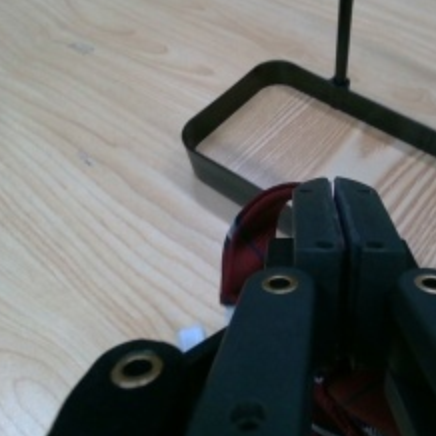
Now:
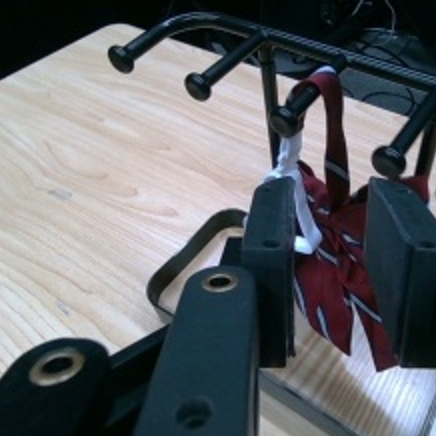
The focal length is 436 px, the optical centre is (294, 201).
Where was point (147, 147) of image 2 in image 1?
[177, 5]
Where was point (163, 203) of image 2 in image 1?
[196, 61]
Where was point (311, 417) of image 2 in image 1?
hidden
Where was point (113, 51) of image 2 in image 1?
out of view
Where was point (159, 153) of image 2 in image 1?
[191, 12]
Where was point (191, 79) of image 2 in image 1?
out of view
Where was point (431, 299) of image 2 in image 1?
on the gripper
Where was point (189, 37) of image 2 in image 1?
out of view
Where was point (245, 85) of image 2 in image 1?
out of view
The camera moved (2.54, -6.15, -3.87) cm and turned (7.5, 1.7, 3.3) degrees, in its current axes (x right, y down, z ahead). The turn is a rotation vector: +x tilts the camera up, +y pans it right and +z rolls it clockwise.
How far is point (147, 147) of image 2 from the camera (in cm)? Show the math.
Same point in image 1: (177, 5)
Lens distortion: small
With the camera's turn undone = (177, 5) rotated by (-7.5, -1.7, -3.3) degrees = (160, 76)
Shift in y = 76 - 147 = -71 px
Pixels from centre = 76 - 201 = -125 px
Depth = (focal length · move down - pixels from centre · move ahead) / shift = (436 · (-6.15) - (-125) · (-3.87)) / (-71) = (-2681.4 - 483.75) / (-71) = -3165.15 / (-71) = 44.6 cm
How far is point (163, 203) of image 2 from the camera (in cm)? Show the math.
Same point in image 1: (196, 61)
Lens distortion: small
With the camera's turn undone = (196, 61) rotated by (-7.5, -1.7, -3.3) degrees = (180, 127)
Shift in y = 127 - 203 = -76 px
Pixels from centre = 127 - 201 = -74 px
Depth = (focal length · move down - pixels from centre · move ahead) / shift = (436 · (-6.15) - (-74) · (-3.87)) / (-76) = (-2681.4 - 286.38) / (-76) = -2967.78 / (-76) = 39.0 cm
